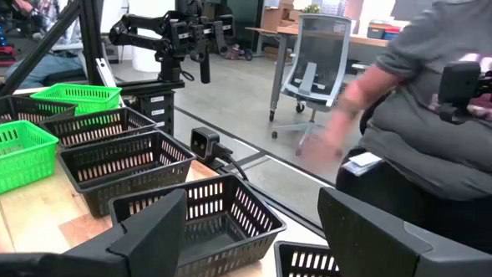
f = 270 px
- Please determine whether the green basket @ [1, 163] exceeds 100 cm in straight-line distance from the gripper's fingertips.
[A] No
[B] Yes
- [A] No
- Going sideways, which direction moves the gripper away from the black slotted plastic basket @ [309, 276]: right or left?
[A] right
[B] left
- [B] left
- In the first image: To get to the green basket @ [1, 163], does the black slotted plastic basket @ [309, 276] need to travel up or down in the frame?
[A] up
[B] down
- [A] up
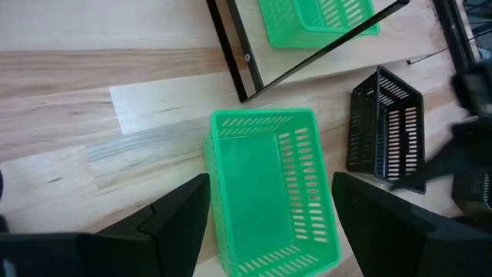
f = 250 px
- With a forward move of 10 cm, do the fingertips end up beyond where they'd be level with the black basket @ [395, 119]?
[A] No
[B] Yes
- [A] No
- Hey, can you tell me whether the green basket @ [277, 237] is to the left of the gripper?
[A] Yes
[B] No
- [B] No
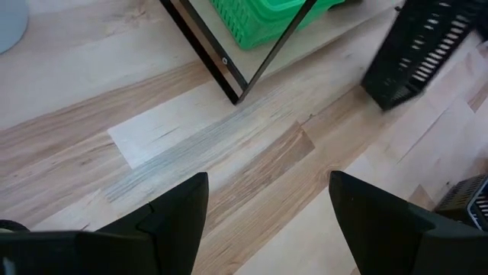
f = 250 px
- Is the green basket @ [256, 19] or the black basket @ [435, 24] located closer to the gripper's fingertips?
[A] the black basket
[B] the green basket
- [B] the green basket
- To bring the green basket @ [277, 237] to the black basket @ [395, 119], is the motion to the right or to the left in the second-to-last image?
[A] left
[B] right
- [B] right
